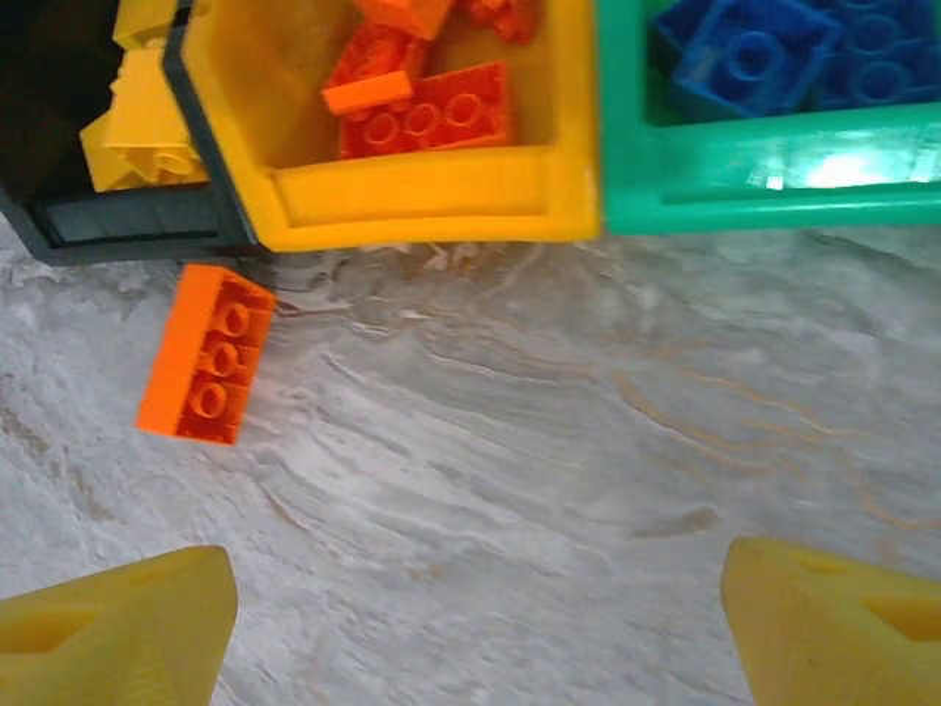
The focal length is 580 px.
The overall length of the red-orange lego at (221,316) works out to 63 mm.
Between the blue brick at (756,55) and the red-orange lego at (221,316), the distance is 196 mm.
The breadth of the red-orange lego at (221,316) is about 35 mm.
